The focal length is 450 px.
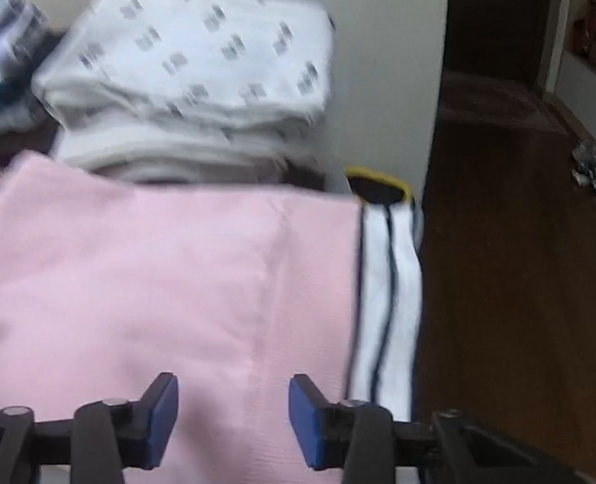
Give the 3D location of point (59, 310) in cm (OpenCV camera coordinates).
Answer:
(-11.2, 3.2, 19.1)

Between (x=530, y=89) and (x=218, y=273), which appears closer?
(x=218, y=273)

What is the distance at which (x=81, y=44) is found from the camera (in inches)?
13.60

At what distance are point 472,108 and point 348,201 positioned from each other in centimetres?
232.5

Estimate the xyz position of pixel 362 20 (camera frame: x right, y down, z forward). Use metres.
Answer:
(0.180, -0.564, 1.048)

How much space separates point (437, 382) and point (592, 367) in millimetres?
536

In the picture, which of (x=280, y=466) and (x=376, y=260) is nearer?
(x=280, y=466)

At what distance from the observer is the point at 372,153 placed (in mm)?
1304

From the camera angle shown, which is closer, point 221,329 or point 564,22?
point 221,329

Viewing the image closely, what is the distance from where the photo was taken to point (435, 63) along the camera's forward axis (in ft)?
3.672

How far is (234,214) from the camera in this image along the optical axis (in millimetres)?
259

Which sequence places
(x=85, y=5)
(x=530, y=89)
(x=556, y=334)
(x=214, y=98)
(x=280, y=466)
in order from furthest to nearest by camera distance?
(x=530, y=89), (x=556, y=334), (x=85, y=5), (x=214, y=98), (x=280, y=466)

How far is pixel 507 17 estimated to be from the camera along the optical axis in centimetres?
230.7

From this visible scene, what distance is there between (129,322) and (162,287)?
0.025 meters

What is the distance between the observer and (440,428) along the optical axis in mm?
84

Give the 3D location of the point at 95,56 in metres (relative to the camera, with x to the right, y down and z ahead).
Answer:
(-0.174, -0.170, 0.350)

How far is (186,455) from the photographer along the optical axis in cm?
15.6

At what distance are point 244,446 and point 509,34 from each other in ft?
9.671

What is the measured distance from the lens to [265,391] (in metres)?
0.175

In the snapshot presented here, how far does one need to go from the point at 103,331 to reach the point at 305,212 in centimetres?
12.9

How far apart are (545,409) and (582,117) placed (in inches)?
75.57

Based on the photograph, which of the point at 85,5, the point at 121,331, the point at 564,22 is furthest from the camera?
the point at 564,22

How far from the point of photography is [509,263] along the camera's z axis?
1.426m
